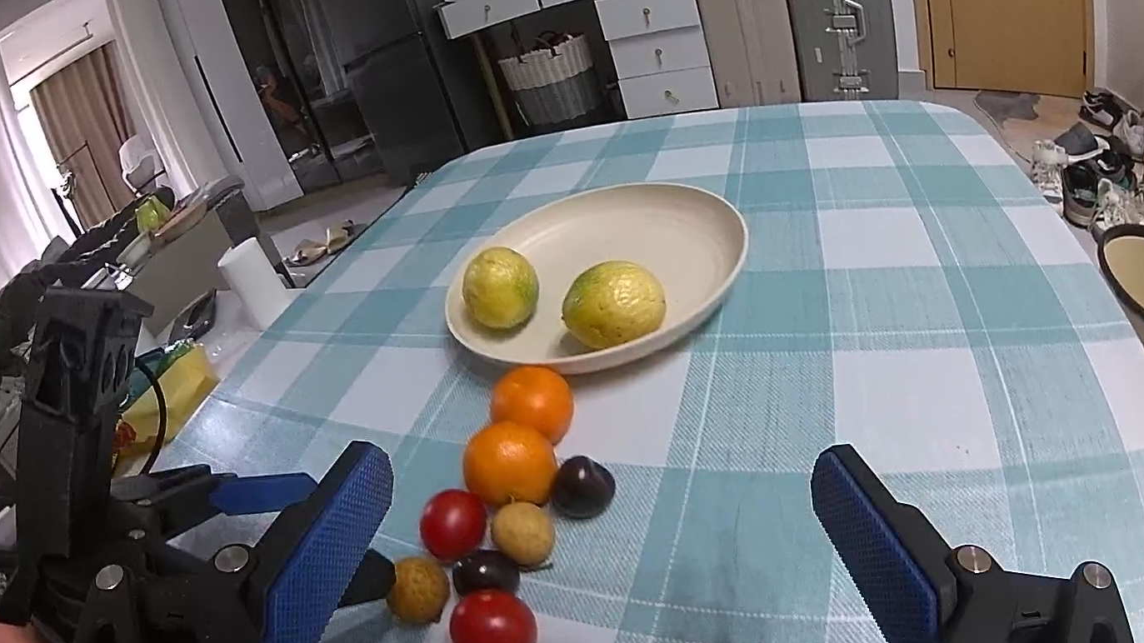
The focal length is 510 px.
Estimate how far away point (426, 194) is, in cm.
64.0
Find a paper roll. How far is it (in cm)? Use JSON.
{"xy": [247, 271], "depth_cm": 67.2}
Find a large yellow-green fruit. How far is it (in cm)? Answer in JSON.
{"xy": [612, 301], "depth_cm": 27.3}
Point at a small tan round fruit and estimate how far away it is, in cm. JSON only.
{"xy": [525, 535], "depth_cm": 19.6}
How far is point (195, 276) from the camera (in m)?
1.079
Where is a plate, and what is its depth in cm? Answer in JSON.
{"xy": [677, 231], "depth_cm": 38.4}
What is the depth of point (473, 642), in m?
0.153
